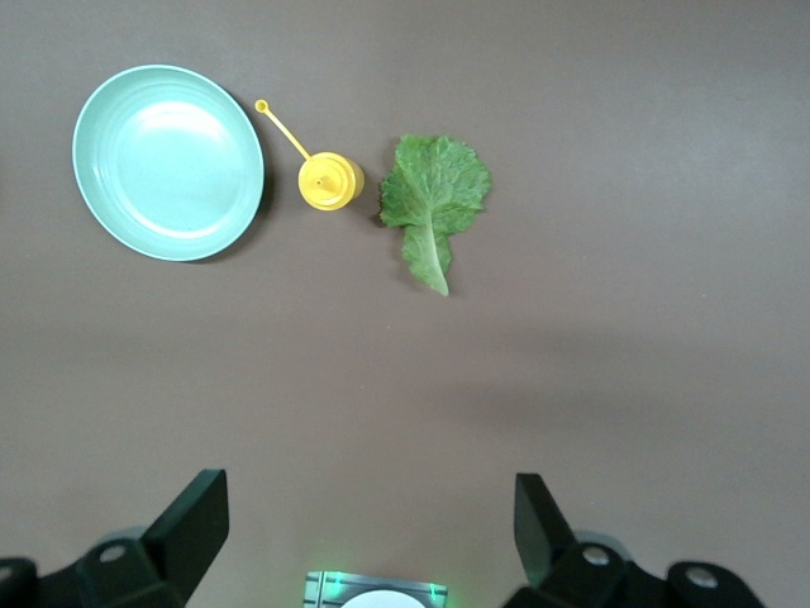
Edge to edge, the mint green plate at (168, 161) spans 7.8 in.
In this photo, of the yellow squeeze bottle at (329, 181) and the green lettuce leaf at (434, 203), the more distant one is the green lettuce leaf.
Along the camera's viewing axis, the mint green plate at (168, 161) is 20.9 in out.
